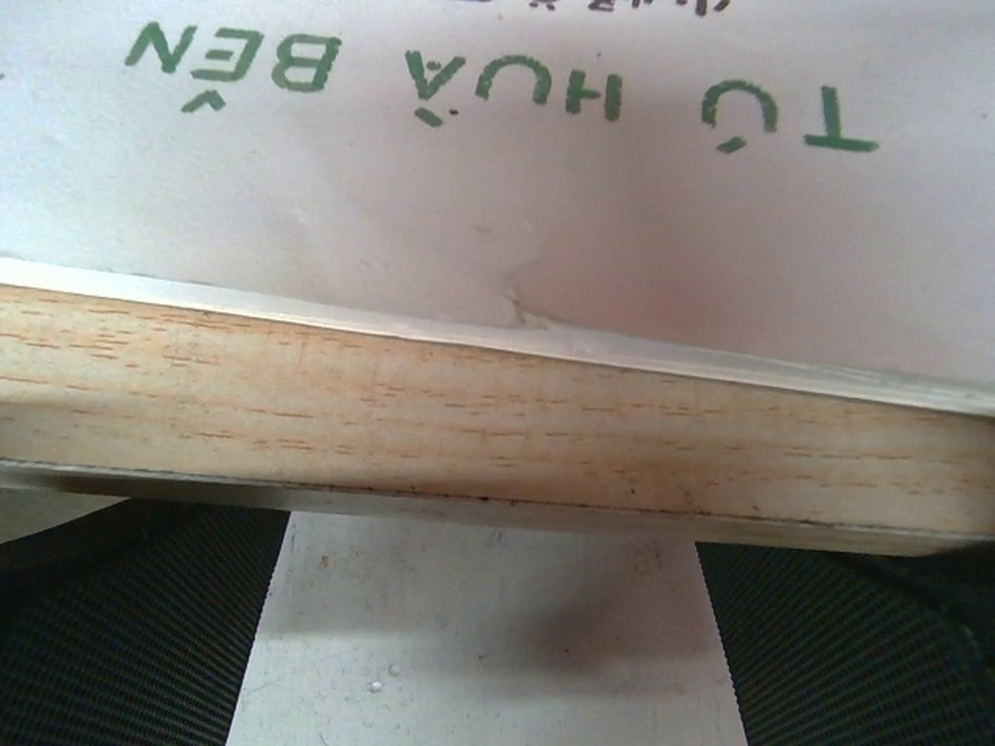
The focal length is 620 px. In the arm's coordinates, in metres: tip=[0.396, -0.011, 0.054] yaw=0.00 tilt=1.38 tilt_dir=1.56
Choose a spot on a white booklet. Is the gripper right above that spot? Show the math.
White booklet: at (737, 190)
Going straight down, the gripper lands at: (489, 451)
Error right in the picture ≈ 0.023 m
Error up in the picture ≈ -0.009 m (measured in the arm's xy plane; from this camera angle, the point appears above the landing spot)
Picture right, in the arm's axes = (cos(yaw), sin(yaw)) = (cos(0.00), sin(0.00)) = (1.000, 0.000)
Picture up, in the arm's axes = (-sin(yaw), cos(yaw)) = (0.000, 1.000)
Move = error right × picture right + error up × picture up = 0.023 × (1.000, 0.000) + (-0.009) × (0.000, 1.000) = (0.023, -0.009) m
Goal = tip + move = (0.396, -0.011) + (0.023, -0.009) = (0.419, -0.020) m
Length of the move = √(0.023² + (-0.009)²) = 0.025 m
Lined up (within 0.02 m)? 0.025 ≥ 0.02, so no
